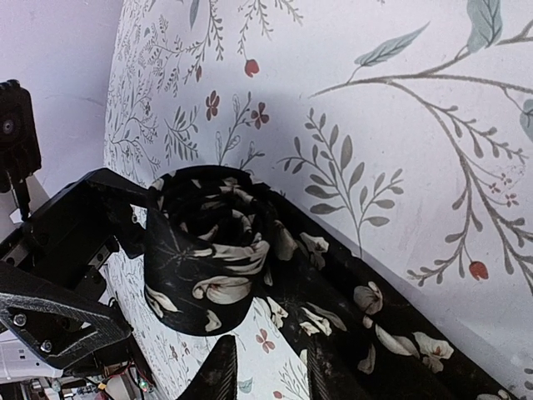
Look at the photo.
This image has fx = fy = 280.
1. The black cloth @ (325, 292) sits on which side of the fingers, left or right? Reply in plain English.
Right!
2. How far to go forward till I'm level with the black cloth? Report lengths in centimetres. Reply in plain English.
The black cloth is 1.1 cm ahead.
